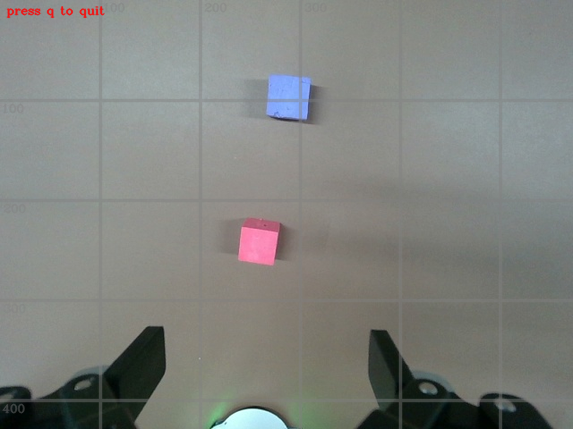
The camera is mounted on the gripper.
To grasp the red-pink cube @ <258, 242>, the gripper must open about 2.5 in.
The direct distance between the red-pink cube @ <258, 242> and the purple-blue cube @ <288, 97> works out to 9.1 in.
